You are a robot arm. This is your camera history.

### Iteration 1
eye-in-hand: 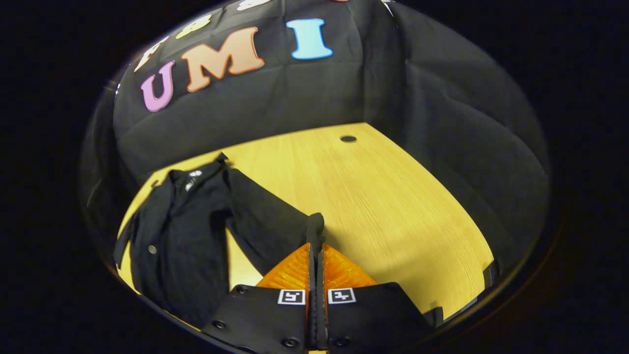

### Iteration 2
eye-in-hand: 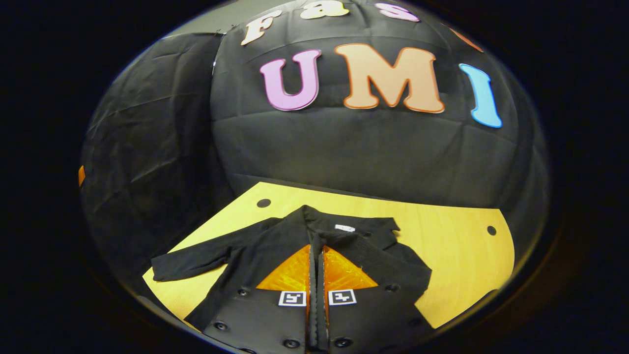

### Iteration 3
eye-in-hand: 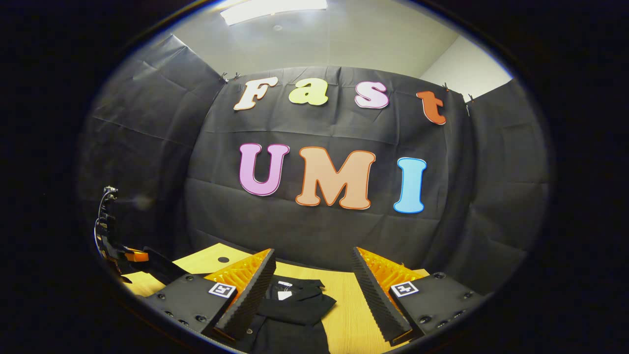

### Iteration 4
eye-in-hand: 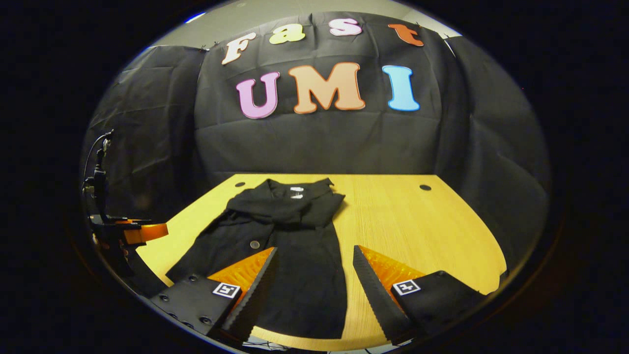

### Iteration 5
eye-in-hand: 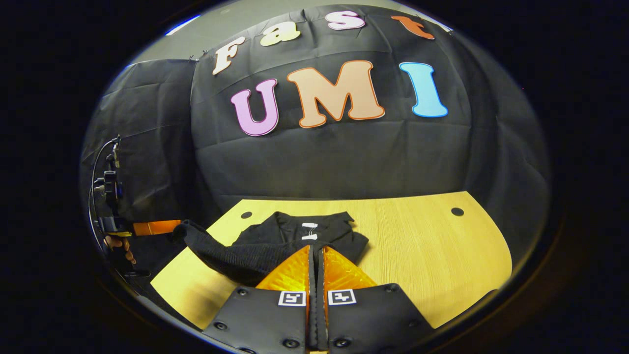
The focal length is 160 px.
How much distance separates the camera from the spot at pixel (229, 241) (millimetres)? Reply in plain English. I'd say 496 mm.
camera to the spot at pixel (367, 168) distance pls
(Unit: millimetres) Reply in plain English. Close to 640 mm.
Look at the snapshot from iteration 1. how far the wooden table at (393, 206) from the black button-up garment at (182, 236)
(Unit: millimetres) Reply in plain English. It comes to 434 mm.
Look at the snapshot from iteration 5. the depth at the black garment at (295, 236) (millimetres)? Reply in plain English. It's roughly 487 mm from the lens.
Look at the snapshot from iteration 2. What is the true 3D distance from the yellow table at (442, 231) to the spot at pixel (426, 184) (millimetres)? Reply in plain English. roughly 222 mm
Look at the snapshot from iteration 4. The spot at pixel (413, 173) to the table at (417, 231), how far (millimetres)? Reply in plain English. ~529 mm
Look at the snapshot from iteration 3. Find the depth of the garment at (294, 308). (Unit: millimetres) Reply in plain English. Roughly 369 mm.
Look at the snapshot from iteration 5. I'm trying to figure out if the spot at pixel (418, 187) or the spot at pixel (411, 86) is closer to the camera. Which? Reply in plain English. The spot at pixel (411, 86), by the look of it.
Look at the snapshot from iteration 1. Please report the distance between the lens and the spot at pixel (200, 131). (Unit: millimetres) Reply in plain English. The depth is 553 mm.
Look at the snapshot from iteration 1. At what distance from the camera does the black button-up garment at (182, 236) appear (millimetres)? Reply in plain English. I'd say 250 mm.
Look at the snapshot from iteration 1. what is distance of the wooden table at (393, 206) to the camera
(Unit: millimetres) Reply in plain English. The wooden table at (393, 206) sits about 268 mm away.
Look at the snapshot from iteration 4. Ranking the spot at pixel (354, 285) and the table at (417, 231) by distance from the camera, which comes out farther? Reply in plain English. That would be the table at (417, 231).
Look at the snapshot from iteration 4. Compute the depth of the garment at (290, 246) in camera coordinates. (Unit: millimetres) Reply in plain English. Approximately 344 mm.
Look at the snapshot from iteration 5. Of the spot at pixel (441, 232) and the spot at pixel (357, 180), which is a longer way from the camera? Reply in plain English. The farther one is the spot at pixel (357, 180).
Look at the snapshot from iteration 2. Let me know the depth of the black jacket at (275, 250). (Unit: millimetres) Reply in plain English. Depth: 348 mm.
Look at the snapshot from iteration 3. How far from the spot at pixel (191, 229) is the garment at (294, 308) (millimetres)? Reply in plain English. It's about 913 mm.
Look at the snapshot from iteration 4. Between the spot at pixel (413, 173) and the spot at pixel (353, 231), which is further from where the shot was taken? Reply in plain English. The spot at pixel (413, 173) sits farther back.
